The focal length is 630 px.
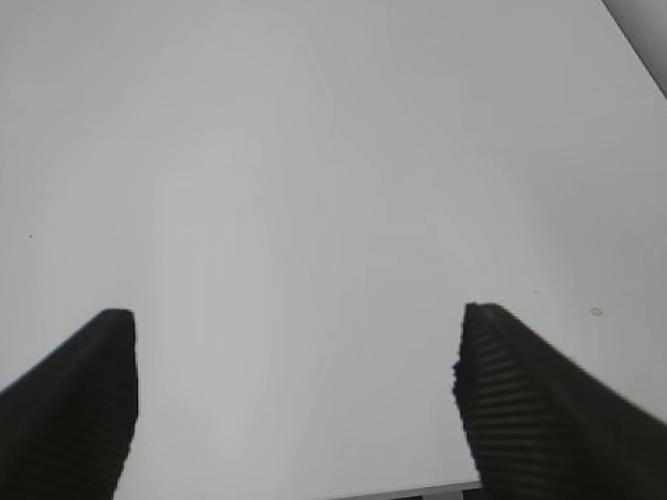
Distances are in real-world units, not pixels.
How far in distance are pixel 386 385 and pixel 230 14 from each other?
0.36m

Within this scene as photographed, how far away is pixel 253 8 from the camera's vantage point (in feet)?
1.79

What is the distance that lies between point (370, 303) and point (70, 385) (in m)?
0.30

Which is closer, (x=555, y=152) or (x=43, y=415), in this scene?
(x=43, y=415)

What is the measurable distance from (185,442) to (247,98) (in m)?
0.26

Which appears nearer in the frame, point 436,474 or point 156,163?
point 436,474

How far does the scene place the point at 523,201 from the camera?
42.7 centimetres

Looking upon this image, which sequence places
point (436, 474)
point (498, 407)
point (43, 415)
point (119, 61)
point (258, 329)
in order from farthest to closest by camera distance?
point (119, 61)
point (258, 329)
point (436, 474)
point (498, 407)
point (43, 415)

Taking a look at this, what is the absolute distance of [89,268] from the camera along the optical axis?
15.72 inches

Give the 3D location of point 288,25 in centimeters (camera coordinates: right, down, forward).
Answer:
(-3.9, -19.3, 53.4)

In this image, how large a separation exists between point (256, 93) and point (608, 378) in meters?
0.31

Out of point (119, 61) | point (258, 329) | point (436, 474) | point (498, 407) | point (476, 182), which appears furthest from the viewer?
point (119, 61)

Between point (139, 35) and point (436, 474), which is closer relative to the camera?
point (436, 474)

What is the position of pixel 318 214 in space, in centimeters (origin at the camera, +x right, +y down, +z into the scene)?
(-1.0, -2.4, 42.2)

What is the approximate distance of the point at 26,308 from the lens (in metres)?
0.38

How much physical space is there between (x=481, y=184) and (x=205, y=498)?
0.859ft

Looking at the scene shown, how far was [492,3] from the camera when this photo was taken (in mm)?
547

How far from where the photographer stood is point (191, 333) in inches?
14.73

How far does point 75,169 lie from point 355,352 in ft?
0.79

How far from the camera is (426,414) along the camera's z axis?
1.141 feet

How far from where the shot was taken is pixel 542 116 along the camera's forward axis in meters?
0.47

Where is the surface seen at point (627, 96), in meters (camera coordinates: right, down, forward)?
(0.219, -0.116, 0.482)

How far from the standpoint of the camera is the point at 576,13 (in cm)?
53.8
